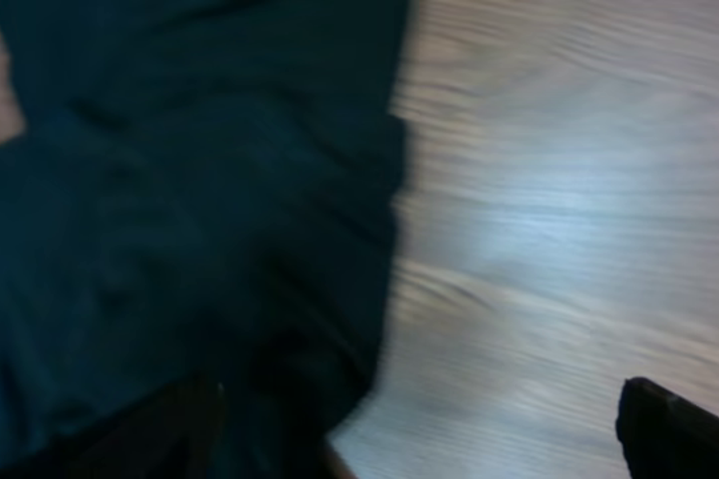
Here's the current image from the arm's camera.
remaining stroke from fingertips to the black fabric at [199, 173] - 0.165 m.
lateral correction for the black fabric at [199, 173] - Left.
